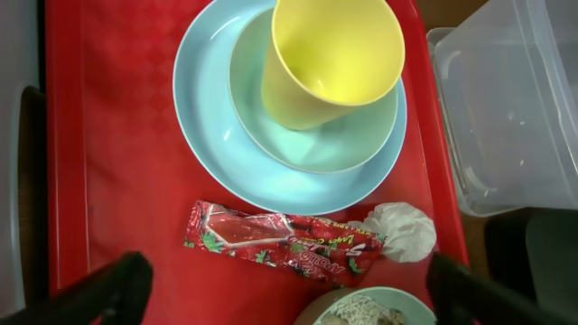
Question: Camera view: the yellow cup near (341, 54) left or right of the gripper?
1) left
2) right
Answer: 2

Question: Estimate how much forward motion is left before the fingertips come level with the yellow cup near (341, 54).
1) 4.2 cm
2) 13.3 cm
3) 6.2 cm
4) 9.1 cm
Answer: 2

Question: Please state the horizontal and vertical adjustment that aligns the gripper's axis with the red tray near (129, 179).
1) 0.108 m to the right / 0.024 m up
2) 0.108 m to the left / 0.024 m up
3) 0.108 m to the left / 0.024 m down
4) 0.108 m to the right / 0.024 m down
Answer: 3

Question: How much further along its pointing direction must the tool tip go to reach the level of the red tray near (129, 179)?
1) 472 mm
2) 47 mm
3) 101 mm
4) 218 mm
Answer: 3

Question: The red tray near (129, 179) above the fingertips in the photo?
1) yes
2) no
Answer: 1

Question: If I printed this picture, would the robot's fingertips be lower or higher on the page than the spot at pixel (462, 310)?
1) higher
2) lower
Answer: 1

